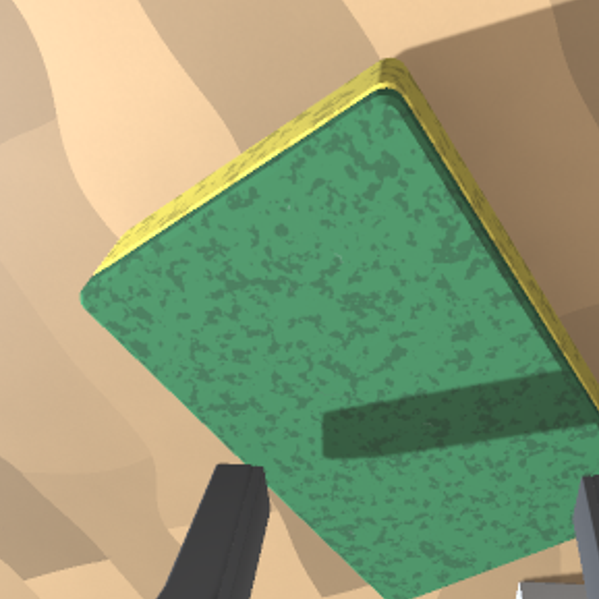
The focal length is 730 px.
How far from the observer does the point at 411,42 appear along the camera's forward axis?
0.129 metres

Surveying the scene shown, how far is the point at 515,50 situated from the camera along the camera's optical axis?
0.417 feet

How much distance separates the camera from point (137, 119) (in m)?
0.145

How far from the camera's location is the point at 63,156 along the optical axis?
15.1 cm

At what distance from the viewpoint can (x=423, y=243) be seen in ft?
0.395

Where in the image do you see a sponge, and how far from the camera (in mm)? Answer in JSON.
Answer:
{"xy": [369, 343], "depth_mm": 132}

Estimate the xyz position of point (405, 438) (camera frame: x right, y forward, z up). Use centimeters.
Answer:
(2.1, 14.3, -2.8)

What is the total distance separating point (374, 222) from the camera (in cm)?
12.0

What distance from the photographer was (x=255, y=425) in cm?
14.7

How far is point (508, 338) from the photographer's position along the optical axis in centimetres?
12.8
